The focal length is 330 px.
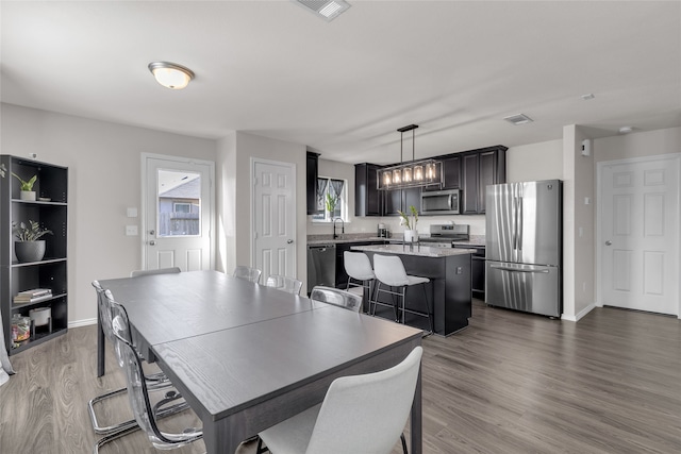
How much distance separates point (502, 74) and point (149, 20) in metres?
2.67

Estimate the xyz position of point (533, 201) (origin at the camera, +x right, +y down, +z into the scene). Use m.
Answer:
(2.61, -0.35, 4.44)

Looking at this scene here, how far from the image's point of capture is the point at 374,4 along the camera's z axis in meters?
1.90

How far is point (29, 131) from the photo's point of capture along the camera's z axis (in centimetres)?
356

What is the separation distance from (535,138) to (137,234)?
18.8 ft

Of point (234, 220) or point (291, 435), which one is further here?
point (234, 220)

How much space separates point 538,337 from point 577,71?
8.63ft

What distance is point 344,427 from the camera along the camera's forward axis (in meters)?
0.90

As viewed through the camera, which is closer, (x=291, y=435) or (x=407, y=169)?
(x=291, y=435)

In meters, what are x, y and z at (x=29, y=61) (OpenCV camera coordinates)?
(-2.39, -1.28, 2.52)

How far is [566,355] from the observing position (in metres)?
3.03

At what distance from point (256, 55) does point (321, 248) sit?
144 inches

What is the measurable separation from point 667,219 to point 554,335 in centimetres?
247

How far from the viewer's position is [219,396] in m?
0.92

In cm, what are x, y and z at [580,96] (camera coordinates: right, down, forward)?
(237, -129, 324)

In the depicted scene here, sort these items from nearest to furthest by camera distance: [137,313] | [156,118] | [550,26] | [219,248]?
[137,313]
[550,26]
[156,118]
[219,248]

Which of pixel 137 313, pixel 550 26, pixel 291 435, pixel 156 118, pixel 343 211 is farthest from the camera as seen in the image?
pixel 343 211

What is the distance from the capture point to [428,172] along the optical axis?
3971 millimetres

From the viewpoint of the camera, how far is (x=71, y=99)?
10.8 ft

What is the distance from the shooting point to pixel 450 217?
633cm

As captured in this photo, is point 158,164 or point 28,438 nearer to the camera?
point 28,438

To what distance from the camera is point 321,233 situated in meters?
6.50

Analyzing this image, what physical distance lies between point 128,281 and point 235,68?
6.34 ft
